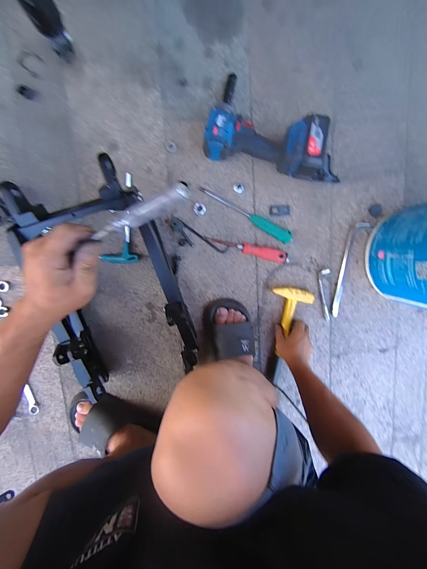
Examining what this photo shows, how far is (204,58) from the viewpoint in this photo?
511 mm

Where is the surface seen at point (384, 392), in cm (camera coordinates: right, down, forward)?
(49.3, 30.9, 66.9)

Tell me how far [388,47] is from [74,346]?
0.97 metres

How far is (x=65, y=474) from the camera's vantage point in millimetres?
317

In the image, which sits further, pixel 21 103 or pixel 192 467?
pixel 21 103

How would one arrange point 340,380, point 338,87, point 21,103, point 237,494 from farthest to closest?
point 340,380, point 338,87, point 21,103, point 237,494

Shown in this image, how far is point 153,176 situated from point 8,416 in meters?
0.49

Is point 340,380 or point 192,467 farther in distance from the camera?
point 340,380

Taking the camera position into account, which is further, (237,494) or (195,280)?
(195,280)

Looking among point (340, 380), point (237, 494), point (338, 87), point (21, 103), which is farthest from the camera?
point (340, 380)

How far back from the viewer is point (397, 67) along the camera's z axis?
55.7 cm

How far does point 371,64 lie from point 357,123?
0.432ft

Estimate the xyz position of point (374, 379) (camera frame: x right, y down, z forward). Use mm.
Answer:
(457, 271, 662)

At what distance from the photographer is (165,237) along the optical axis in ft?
1.81

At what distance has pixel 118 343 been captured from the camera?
56.9 centimetres

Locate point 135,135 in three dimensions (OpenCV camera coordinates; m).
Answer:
(-0.174, -0.330, 0.515)

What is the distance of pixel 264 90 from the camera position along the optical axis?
0.54 meters

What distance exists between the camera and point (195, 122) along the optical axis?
0.53 meters

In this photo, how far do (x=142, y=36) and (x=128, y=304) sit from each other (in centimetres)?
57.8

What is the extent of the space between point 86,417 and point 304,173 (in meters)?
0.73

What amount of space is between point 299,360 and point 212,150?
0.48 m

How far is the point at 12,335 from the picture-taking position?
248 mm

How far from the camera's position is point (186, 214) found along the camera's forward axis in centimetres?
55.3
